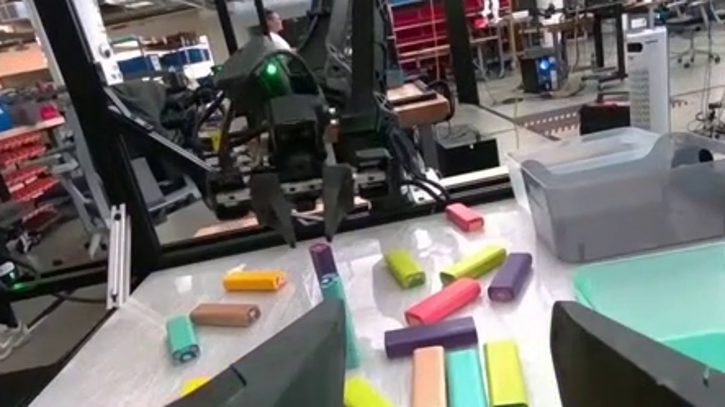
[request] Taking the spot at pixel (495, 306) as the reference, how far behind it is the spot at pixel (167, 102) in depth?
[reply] 180.8cm
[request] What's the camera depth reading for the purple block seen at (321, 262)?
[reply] 46.0cm
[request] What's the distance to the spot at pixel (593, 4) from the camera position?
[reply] 438.5cm
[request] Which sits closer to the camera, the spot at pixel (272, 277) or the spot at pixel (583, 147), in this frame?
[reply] the spot at pixel (272, 277)
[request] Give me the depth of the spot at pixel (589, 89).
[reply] 437.9cm
